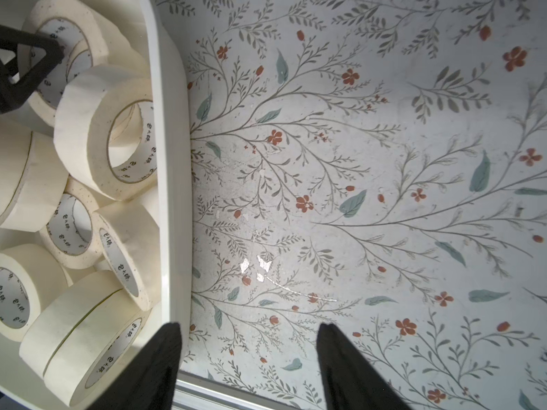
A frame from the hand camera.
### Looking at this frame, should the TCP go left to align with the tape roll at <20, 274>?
Yes.

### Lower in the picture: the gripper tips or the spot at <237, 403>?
The spot at <237, 403>.

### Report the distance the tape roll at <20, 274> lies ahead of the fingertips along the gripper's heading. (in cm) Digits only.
15.9

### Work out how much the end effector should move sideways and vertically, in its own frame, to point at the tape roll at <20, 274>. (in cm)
left: 29.0; down: 11.6

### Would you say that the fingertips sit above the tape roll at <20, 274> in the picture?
No.

